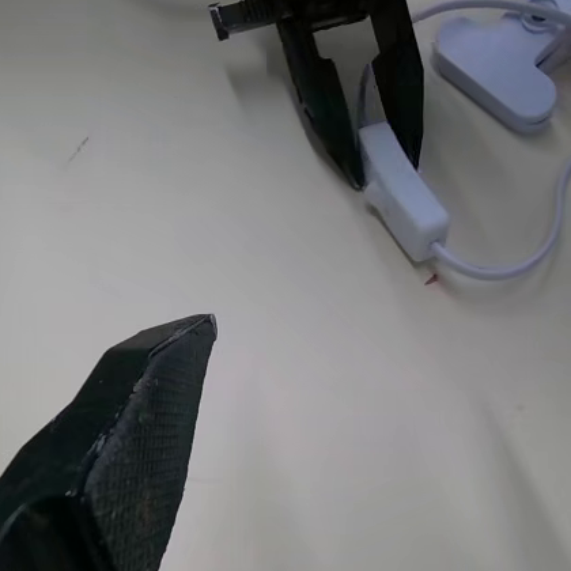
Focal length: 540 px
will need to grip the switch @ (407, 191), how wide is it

Around 2.4 cm, I'd say.

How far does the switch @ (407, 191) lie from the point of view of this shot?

I'd say 20.2 cm.

